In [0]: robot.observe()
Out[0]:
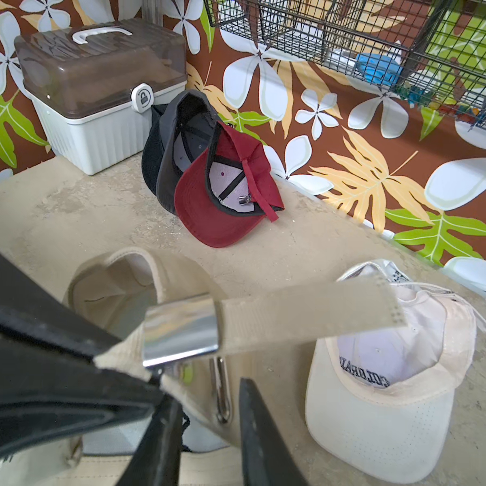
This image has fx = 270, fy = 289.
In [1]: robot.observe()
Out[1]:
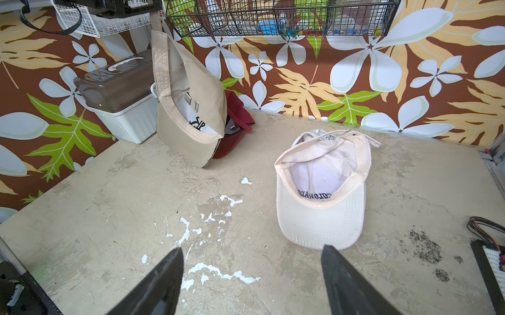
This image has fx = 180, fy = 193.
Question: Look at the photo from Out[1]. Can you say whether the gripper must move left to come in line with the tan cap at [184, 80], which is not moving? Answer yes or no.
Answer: yes

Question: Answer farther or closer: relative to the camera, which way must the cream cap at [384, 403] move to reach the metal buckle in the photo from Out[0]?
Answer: closer

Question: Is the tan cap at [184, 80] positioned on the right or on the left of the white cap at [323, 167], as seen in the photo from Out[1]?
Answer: left

